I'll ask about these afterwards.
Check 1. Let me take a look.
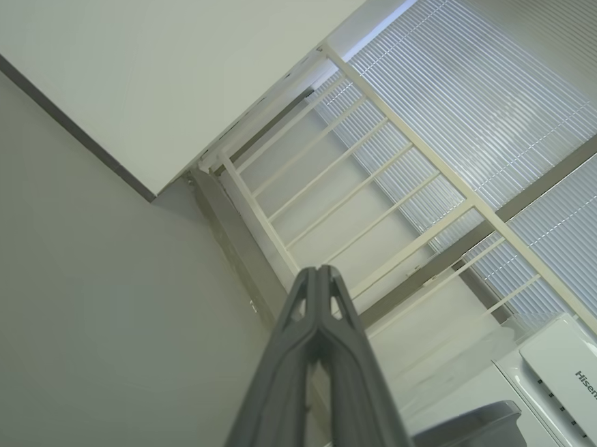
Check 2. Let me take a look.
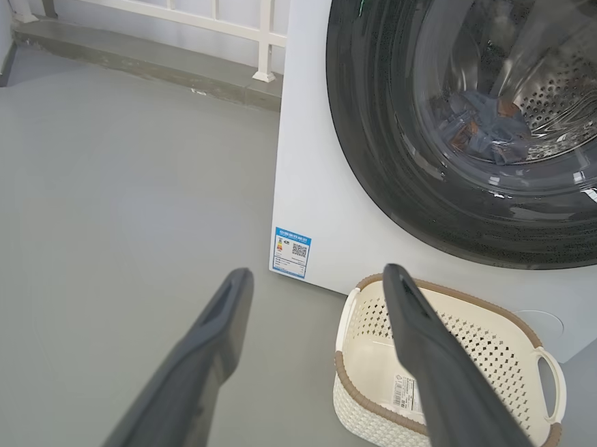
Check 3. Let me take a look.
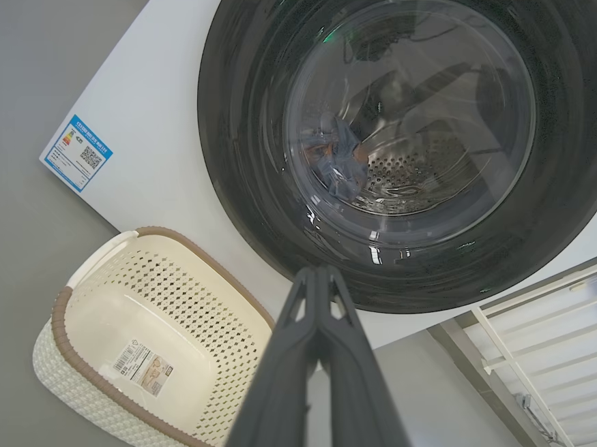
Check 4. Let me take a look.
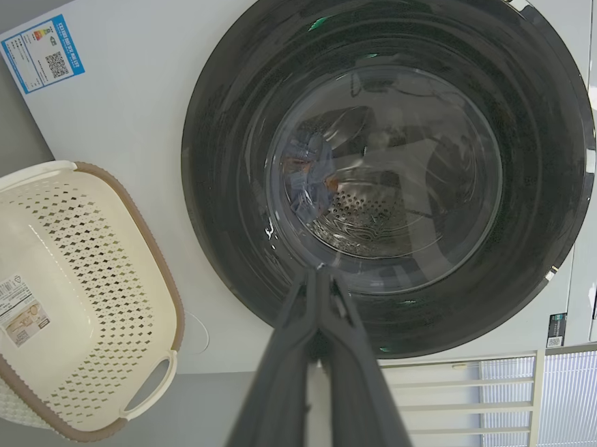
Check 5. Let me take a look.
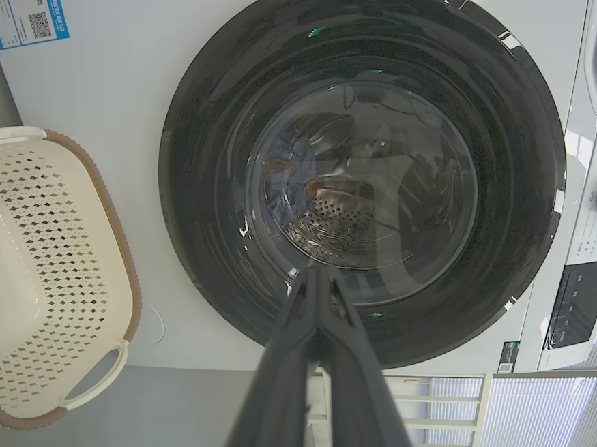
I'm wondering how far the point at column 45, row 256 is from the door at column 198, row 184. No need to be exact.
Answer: 251 mm
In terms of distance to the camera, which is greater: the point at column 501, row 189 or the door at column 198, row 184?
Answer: the door at column 198, row 184
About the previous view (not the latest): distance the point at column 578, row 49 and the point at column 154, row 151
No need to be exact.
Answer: 460 mm
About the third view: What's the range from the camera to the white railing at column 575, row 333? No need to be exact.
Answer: 1097 mm
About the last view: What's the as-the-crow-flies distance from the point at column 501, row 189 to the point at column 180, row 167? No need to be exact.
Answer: 342 mm
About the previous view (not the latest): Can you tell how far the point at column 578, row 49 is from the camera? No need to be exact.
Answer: 268 mm
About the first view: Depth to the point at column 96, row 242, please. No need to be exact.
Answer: 999 mm
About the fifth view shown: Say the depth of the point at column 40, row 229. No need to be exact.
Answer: 442 mm
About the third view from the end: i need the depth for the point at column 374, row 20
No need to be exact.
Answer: 317 mm
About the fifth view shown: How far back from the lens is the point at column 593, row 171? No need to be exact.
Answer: 315 mm
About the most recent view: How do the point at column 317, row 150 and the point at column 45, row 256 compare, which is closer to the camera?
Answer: the point at column 317, row 150
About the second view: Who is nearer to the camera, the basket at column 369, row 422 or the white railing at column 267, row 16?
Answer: the basket
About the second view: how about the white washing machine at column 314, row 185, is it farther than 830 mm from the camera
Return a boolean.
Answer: false
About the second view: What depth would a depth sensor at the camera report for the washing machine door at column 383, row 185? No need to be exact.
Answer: 398 mm
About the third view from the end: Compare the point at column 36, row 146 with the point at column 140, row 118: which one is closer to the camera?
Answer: the point at column 140, row 118
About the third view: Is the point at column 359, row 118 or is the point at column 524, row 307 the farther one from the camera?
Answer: the point at column 524, row 307
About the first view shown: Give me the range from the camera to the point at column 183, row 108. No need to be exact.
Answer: 1191 mm
